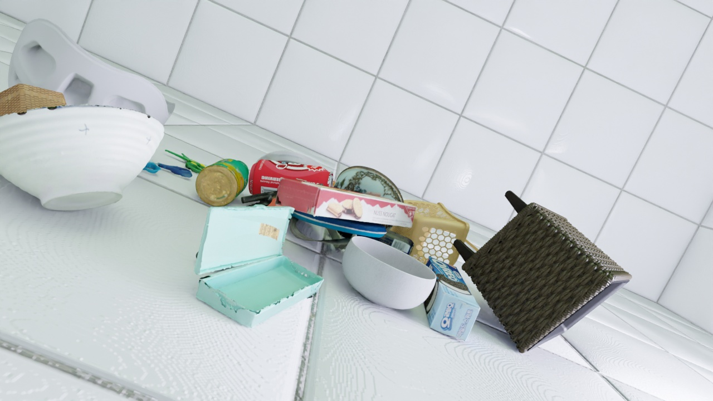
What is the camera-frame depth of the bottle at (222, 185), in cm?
89.8
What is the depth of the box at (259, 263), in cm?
55.3
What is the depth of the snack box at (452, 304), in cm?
79.6
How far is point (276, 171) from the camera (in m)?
0.881
